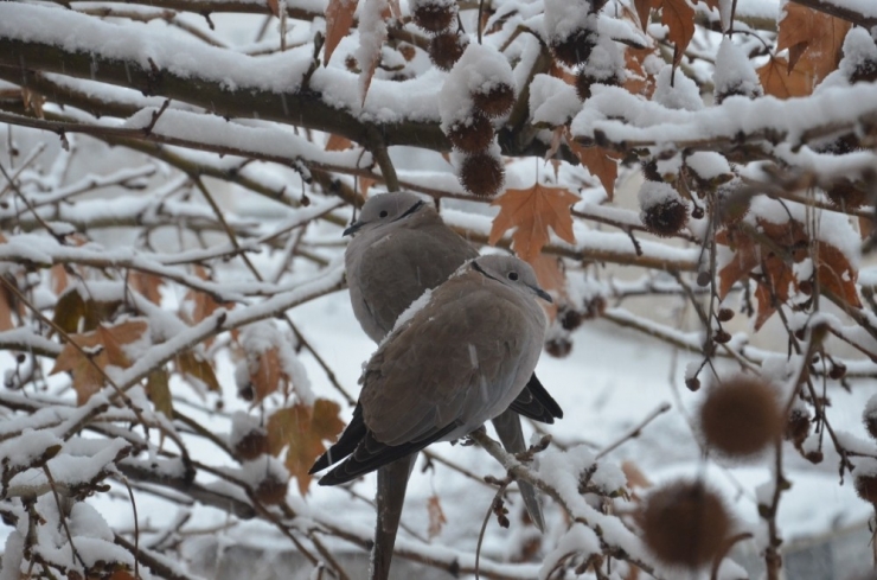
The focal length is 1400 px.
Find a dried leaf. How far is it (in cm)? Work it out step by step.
Position in the image: (533, 217)
Edges: (491, 231), (577, 201)
Span in the image = sqrt((577 - 491)**2 + (231 - 201)**2) = 91 px
Real span ~ 6.0 cm
Distance = focal length * real span / span in the image = 1400 * 6.0 / 91 = 92.3 cm
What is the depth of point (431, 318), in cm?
78.0
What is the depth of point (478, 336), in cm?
78.1
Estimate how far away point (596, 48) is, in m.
0.735
